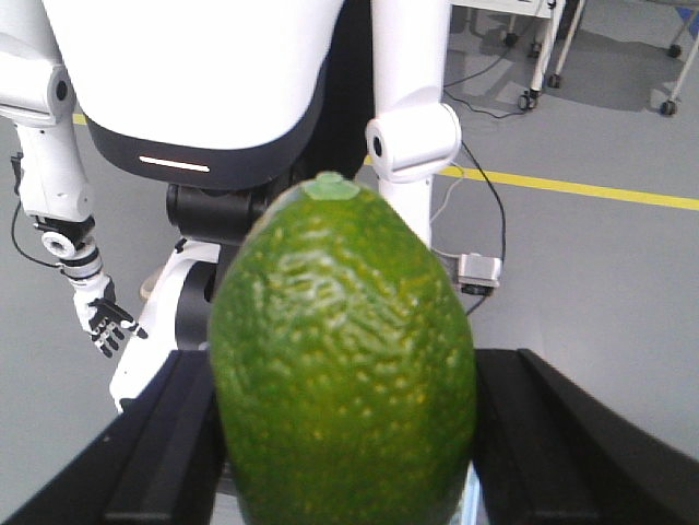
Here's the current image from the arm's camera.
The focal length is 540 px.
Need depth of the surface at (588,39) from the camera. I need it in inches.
I'd say 109.7 inches.
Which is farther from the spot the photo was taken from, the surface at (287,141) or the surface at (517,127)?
I think the surface at (517,127).
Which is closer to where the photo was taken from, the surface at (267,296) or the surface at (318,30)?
The closer one is the surface at (267,296).
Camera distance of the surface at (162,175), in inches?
I'd say 23.8 inches.
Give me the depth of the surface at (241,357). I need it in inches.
The surface at (241,357) sits about 3.6 inches away.
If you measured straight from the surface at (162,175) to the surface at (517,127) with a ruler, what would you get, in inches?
I'd say 74.2 inches.
